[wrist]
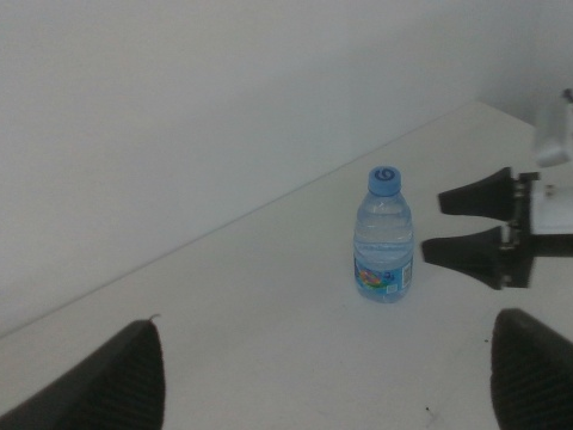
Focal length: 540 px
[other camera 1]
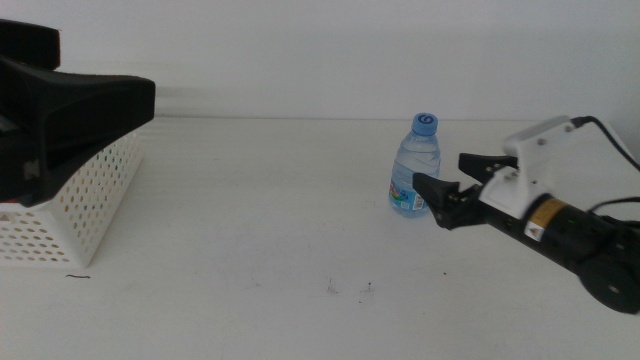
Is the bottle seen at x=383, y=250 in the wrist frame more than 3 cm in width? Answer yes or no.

yes

